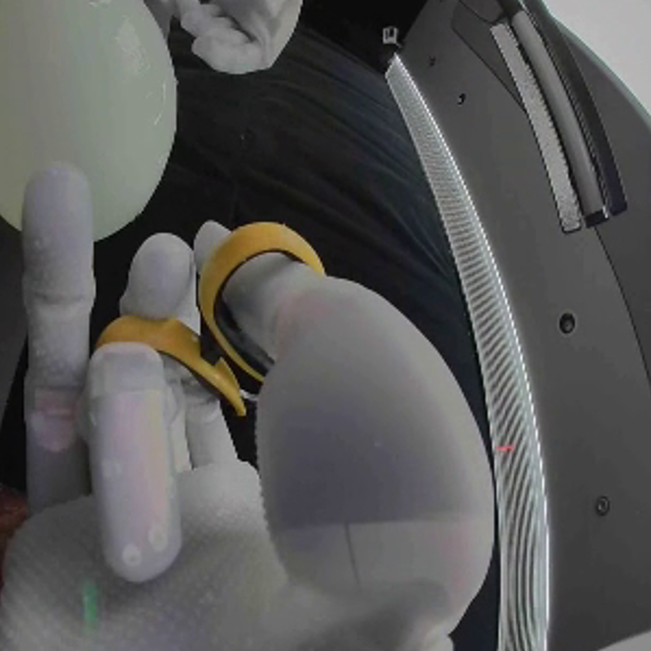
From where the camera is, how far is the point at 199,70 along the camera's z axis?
105.7 centimetres

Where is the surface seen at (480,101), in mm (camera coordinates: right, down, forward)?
(1074, -1124, 1621)

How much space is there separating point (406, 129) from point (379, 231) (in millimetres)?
1223

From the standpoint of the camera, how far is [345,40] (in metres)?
2.231

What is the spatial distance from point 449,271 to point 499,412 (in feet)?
2.164

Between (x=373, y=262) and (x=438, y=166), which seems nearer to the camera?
(x=373, y=262)

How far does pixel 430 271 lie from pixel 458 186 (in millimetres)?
572

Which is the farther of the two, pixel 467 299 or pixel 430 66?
pixel 430 66

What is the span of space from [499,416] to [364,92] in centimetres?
189.2

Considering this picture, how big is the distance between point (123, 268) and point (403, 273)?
44.65 inches

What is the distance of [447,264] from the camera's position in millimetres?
1633

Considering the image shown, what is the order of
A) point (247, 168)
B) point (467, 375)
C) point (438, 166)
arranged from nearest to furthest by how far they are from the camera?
point (247, 168) → point (467, 375) → point (438, 166)

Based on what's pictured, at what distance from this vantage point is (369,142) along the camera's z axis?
163.2 cm

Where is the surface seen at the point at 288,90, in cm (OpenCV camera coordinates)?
(-14.5, -100.9, 137.8)

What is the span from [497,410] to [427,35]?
2376mm

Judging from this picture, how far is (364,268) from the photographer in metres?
1.180

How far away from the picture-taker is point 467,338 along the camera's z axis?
4.886 ft

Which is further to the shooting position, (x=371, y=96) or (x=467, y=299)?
(x=371, y=96)

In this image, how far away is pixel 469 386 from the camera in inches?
53.92

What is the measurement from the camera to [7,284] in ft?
0.562

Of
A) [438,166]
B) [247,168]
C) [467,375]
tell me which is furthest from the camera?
[438,166]

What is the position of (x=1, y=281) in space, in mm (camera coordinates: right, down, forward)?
(-303, -35, 160)

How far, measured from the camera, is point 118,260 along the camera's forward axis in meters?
0.608
